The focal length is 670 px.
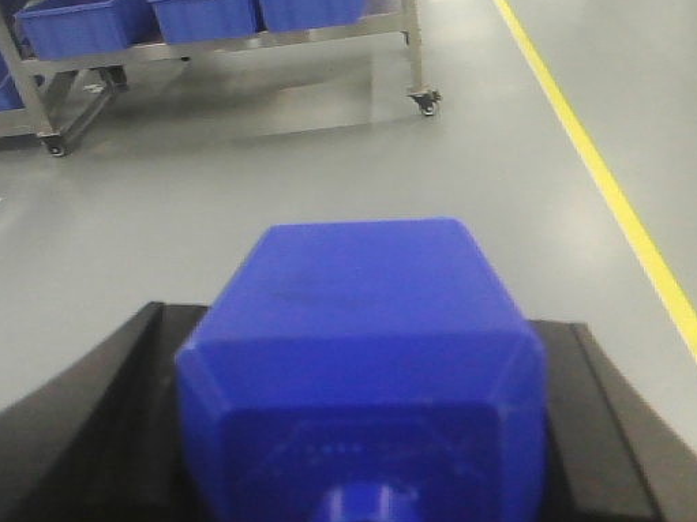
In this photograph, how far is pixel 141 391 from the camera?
0.094 meters

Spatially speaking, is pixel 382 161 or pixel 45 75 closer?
pixel 382 161

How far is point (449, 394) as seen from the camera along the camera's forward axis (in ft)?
0.246

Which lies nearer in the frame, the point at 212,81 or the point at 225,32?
the point at 225,32

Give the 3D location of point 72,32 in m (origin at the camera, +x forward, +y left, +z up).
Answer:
(2.189, 0.916, 0.763)

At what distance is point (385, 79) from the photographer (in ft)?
8.817

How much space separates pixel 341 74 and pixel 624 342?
1.771 meters

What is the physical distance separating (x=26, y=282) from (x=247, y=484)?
6.650 ft

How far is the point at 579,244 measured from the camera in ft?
5.603

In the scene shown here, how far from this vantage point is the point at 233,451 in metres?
0.078

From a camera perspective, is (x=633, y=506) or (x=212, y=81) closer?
(x=633, y=506)

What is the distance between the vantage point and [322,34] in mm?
2179

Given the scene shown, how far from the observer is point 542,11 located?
305.3 centimetres

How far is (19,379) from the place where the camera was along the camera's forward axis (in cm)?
159.5

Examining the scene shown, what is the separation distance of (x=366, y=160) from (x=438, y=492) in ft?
7.026

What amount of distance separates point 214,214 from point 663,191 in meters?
1.295

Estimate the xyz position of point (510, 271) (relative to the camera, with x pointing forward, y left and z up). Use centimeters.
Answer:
(165.8, -40.0, -2.6)

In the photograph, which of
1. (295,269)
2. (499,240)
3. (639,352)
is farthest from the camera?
(499,240)

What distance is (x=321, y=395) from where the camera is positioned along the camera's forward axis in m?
0.077

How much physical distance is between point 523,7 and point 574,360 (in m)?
3.358

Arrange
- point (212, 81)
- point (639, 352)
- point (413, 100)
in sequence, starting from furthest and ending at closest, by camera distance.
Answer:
point (212, 81)
point (413, 100)
point (639, 352)

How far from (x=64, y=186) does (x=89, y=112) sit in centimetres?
56.4

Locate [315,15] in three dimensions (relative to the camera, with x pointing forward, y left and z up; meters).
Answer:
(2.134, 0.108, 0.803)
